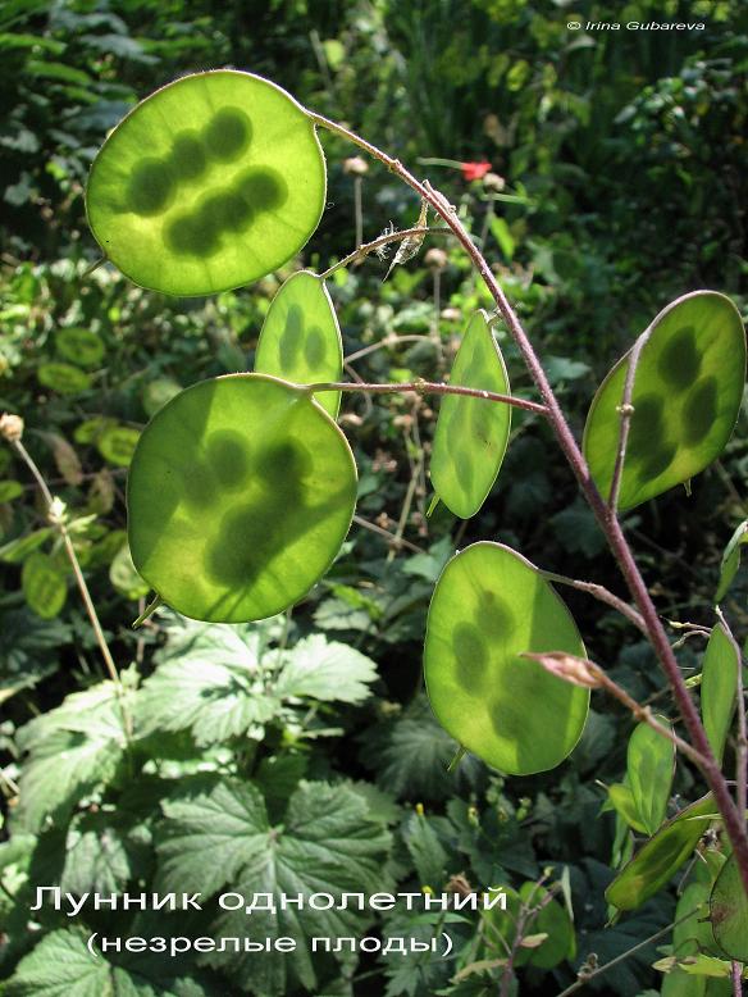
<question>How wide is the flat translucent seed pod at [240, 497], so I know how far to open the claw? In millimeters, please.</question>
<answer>Approximately 37 mm</answer>
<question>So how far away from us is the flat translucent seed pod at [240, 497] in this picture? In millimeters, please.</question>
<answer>Approximately 248 mm</answer>
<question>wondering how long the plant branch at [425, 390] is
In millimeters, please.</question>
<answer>Approximately 39 mm</answer>
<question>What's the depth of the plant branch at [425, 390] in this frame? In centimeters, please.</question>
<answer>Approximately 24.1 cm</answer>
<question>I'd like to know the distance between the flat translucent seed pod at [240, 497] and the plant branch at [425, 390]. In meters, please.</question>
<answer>Approximately 0.036 m</answer>
